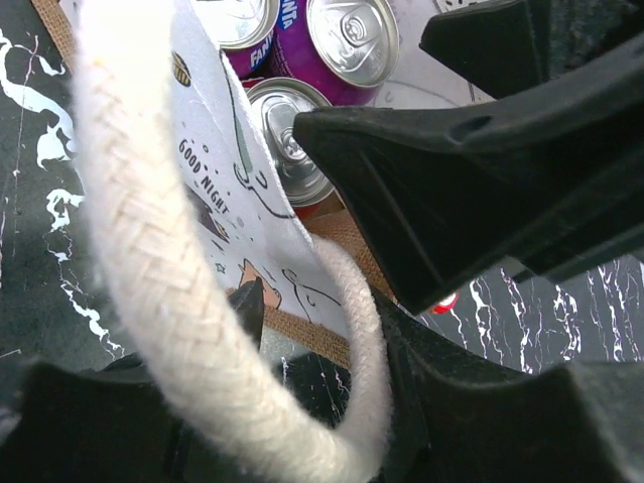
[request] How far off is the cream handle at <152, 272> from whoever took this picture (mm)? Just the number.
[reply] 56
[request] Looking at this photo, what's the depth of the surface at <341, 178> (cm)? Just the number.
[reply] 13.0
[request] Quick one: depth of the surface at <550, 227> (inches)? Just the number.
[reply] 3.0
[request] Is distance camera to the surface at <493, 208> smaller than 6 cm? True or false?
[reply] False.
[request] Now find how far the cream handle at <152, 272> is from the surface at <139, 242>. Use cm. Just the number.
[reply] 0.5
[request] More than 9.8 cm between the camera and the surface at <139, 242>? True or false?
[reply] False.
